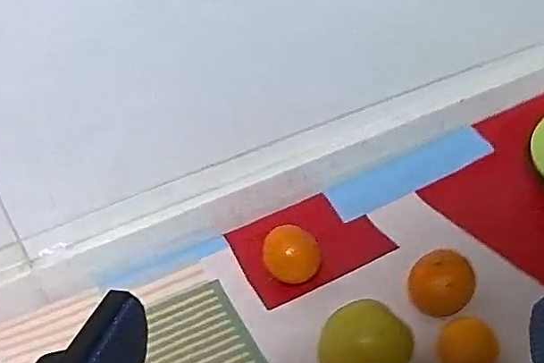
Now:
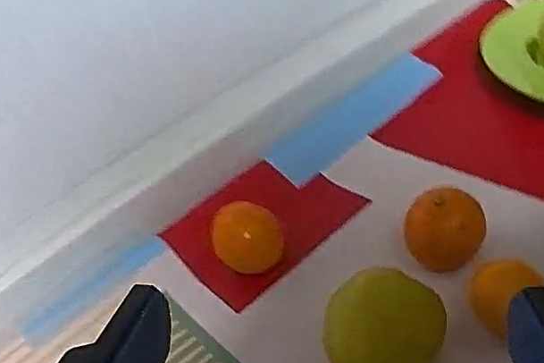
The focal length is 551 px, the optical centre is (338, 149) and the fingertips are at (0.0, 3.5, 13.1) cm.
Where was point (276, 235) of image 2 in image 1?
[313, 257]
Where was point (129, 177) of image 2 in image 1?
[211, 184]
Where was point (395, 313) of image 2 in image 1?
[370, 340]
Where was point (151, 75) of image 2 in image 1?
[246, 108]
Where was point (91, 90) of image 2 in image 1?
[194, 111]
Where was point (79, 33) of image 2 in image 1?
[192, 64]
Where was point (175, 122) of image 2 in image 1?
[258, 149]
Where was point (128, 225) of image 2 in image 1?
[202, 222]
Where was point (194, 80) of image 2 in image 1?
[280, 117]
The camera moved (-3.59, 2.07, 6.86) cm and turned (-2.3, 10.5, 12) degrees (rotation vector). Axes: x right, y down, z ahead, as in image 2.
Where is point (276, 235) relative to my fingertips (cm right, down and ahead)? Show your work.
Match in image 1: (313, 257)
Lens distortion: small
Corrected for the turn = (313, 257) rotated by (2.3, -10.5, -12) degrees = (232, 250)
Parallax in x = 232 - 276 = -44 px
Pixels from centre = 232 - 338 = -106 px
Depth = (focal length · move right - pixels from centre · move ahead) / parallax = (551 · (-3.59) - (-106) · 6.86) / (-44) = (-1978.09 - (-727.16)) / (-44) = -1250.93 / (-44) = 28.4 cm
Right of the camera = (x - centre x) · depth / focal length = (276 - 338) · 28.4 / 551 = -3.2 cm
Down from the camera = (y - centre y) · depth / focal length = (235 - 149) · 28.4 / 551 = 4.4 cm
From the fingertips = (right, down, depth) - fingertips = (-3.2, 4.4, 28.4) - (0.0, 3.5, 13.1) = (-3.2, 0.9, 15.3) cm
Between the fingers? no
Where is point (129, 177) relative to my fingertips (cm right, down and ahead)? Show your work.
Match in image 1: (211, 184)
Lens distortion: significant, but it mostly cancels in the depth
Corrected for the turn = (211, 184) rotated by (2.3, -10.5, -12) degrees = (109, 201)
Parallax in y = 201 - 177 = 24 px
Pixels from centre = 201 - 149 = 52 px
Depth = (focal length · move down - pixels from centre · move ahead) / parallax = (551 · 2.07 - 52 · 6.86) / 24 = (1140.57 - 356.72) / 24 = 783.85 / 24 = 32.7 cm
Right of the camera ≈ -13.1 cm
Down from the camera ≈ 1.8 cm
From the fingertips = (right, down, depth) - fingertips = (-13.1, 1.8, 32.7) - (0.0, 3.5, 13.1) = (-13.1, -1.7, 19.6) cm
Between the fingers? no
